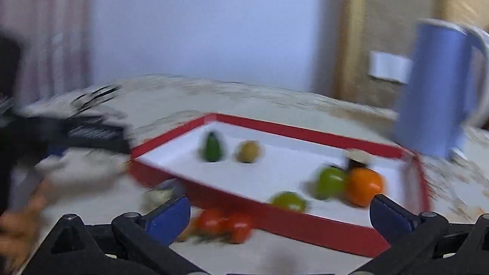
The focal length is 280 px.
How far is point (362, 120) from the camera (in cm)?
59.7
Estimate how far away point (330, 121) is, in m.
0.567
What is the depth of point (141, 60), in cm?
115.3
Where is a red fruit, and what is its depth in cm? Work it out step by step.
Location: (239, 226)
Edge pixels: (225, 228), (252, 228)
Size in pixels = 252 - 225 = 27 px
Physical size ≈ 2.2 cm
Distance from the camera = focal length * physical size / size in pixels = 280 * 2.2 / 27 = 22.8 cm
